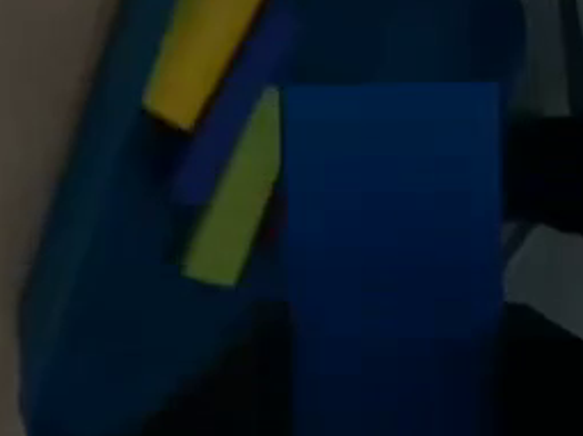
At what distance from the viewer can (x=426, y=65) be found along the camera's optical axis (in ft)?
0.961

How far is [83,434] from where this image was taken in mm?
247

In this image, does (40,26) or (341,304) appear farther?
(40,26)

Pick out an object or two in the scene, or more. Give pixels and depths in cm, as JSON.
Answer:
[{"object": "blue block", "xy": [380, 293], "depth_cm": 9.2}]

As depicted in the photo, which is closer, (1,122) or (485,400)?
(485,400)

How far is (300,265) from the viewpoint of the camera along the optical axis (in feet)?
0.304

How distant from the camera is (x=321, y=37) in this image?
28.1 centimetres

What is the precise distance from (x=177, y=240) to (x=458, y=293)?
196mm

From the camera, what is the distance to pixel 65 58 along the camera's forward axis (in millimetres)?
245

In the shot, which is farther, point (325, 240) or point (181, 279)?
point (181, 279)

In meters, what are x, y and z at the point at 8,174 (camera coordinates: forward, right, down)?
(0.248, -0.093, -0.014)

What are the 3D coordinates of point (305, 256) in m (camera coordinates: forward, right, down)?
(0.093, 0.002, 0.005)

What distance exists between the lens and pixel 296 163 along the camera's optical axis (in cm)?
9.1

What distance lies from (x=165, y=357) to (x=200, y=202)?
0.211 ft

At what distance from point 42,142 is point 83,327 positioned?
0.066m

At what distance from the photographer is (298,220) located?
92 mm

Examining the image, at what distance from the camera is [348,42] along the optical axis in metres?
0.288

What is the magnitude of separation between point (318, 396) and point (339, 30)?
0.699 feet
